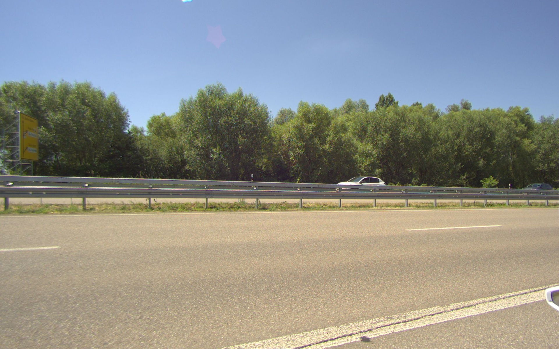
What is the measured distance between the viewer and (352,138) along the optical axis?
117ft

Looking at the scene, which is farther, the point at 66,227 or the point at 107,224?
the point at 107,224

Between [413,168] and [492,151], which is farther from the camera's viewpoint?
[492,151]

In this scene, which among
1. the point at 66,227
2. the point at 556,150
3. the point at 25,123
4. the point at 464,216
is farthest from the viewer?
the point at 556,150

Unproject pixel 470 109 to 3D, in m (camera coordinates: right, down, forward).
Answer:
(32.93, -11.21, 49.91)

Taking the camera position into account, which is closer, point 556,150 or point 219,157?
point 219,157

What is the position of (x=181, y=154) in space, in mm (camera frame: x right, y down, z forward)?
(-10550, -2211, 30274)

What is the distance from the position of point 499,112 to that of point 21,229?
6368 cm

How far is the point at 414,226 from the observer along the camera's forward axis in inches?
322

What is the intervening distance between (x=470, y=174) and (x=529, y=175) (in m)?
18.1

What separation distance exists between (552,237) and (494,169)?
43227 mm

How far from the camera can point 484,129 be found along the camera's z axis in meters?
42.5

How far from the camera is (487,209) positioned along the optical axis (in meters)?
13.1

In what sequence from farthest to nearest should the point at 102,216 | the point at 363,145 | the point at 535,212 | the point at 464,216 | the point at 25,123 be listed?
the point at 363,145 > the point at 25,123 > the point at 535,212 > the point at 464,216 > the point at 102,216

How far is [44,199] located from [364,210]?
476 inches

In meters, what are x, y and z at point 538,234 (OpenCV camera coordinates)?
(6.70, 1.46, 7.48)

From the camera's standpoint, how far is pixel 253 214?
9247 millimetres

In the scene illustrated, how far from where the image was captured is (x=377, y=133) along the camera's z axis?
3811 cm

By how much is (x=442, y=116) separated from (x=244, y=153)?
3490 cm

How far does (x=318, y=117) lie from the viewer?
31.2m

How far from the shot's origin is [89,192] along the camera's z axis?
931cm

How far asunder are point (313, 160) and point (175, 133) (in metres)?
17.1

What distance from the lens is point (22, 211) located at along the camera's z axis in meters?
8.02
